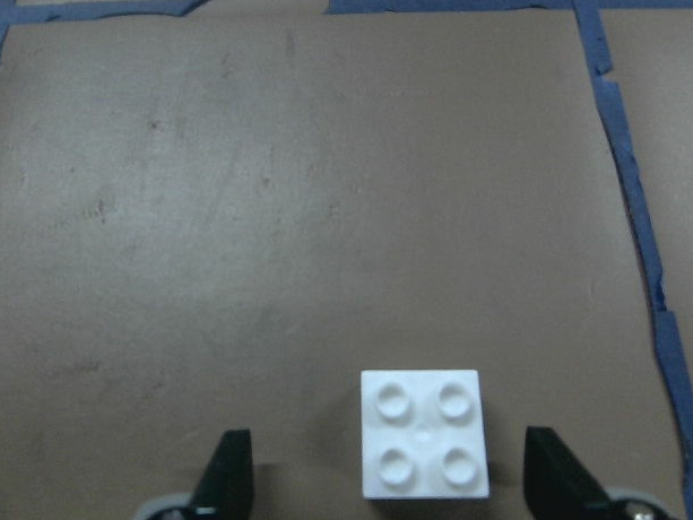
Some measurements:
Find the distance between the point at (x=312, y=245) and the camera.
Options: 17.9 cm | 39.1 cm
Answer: 17.9 cm
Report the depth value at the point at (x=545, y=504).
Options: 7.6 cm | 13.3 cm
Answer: 13.3 cm
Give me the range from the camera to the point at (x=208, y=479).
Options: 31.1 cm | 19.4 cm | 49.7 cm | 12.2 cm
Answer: 12.2 cm
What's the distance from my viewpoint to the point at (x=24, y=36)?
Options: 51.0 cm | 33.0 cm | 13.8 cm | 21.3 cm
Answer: 21.3 cm
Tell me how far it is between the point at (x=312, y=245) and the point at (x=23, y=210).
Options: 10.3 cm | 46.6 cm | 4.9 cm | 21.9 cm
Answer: 10.3 cm
